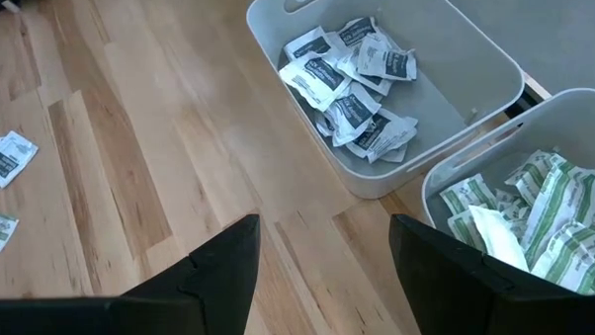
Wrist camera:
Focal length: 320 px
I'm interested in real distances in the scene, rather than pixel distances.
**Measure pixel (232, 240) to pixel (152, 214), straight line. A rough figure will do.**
26 cm

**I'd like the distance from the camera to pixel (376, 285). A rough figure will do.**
26 cm

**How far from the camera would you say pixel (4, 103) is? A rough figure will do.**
40 cm

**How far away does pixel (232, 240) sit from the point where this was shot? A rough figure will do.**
8 cm

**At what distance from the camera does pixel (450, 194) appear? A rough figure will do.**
24 cm

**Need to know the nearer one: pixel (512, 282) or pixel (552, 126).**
pixel (512, 282)

